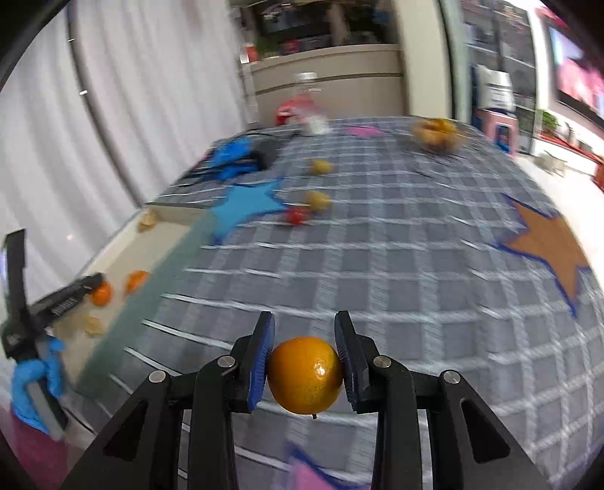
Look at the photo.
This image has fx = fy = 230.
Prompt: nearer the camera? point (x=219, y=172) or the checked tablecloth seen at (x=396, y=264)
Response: The checked tablecloth seen at (x=396, y=264) sits closer.

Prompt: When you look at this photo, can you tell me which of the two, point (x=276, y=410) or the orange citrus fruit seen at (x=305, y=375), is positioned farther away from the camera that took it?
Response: It would be point (x=276, y=410).

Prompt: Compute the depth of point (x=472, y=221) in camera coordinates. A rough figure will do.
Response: It's 21 cm away.

